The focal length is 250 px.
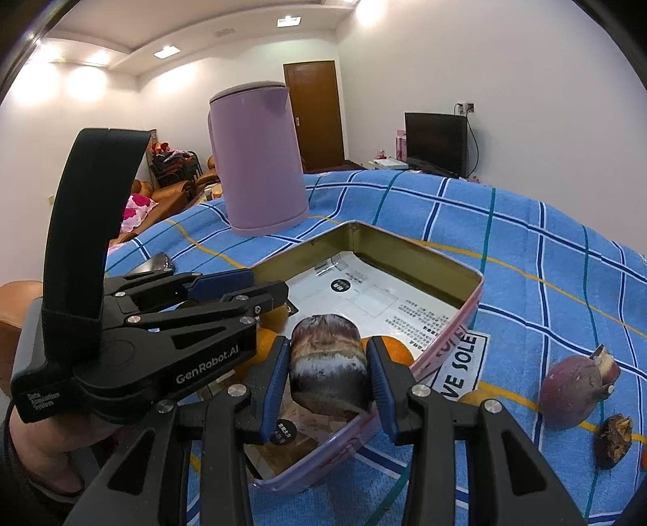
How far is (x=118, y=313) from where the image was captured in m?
0.087

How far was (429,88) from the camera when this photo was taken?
1.493 meters

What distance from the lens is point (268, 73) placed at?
2943 mm

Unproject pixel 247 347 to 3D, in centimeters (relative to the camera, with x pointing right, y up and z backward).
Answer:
(-3.7, -3.1, -10.7)

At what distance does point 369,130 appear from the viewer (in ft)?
9.414

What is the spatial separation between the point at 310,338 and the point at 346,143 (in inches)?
174.95

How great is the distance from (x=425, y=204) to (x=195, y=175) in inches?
154.37

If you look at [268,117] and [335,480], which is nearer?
[335,480]

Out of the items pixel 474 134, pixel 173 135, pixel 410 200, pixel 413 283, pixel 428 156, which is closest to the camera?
pixel 413 283

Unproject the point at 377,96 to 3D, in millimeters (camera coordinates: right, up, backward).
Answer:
(604, 2185, -2354)

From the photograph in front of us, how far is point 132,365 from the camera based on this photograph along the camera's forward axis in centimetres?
6.2

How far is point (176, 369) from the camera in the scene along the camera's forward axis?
0.070 meters

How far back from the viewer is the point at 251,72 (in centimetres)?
286.4

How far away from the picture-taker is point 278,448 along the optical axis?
0.121m

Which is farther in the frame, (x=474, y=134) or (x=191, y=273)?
(x=474, y=134)

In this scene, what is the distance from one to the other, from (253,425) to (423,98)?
7.903 ft

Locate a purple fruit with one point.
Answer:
(574, 389)

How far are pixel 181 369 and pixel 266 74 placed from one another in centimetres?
453.0
